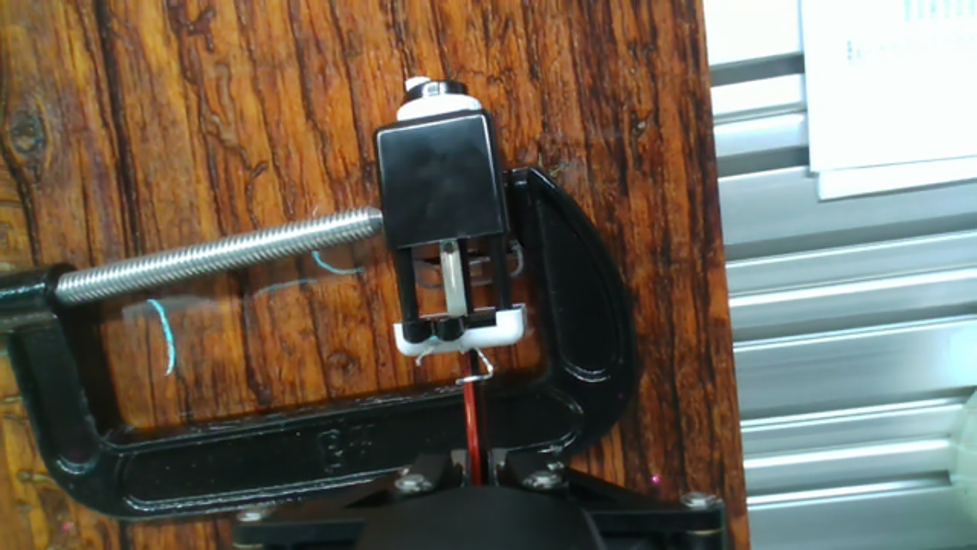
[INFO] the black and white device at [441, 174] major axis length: 0.10 m
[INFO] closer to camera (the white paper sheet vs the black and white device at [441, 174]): the black and white device
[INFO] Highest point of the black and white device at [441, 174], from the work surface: 0.10 m
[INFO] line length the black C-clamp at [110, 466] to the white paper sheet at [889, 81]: 0.40 m
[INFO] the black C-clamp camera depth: 0.34 m
